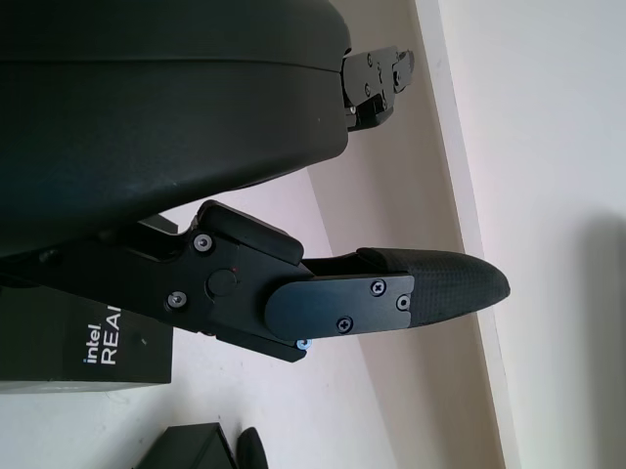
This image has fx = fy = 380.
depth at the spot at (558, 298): 49.3 cm
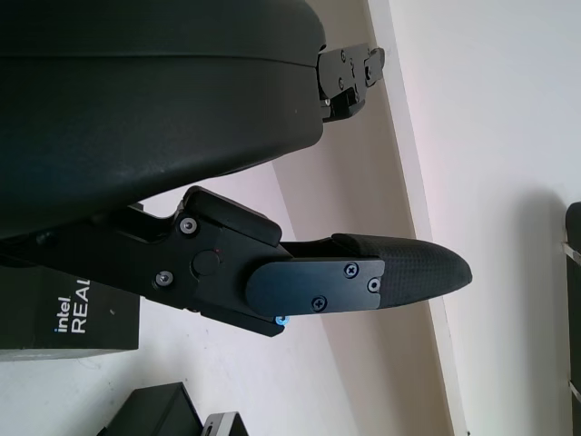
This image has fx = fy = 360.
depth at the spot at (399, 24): 42.2 cm
